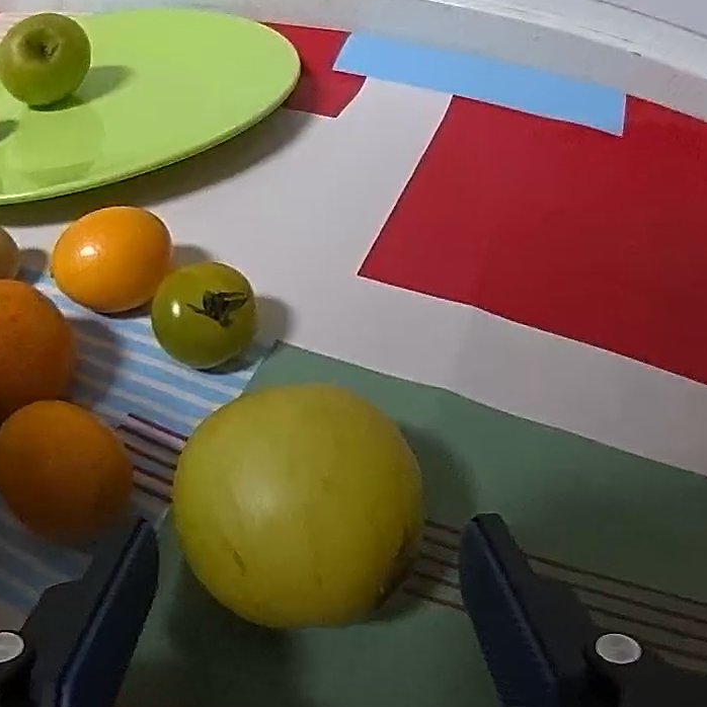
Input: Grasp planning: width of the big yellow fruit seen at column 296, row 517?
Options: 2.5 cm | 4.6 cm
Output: 4.6 cm
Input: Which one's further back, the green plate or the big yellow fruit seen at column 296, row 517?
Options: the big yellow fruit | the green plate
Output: the green plate
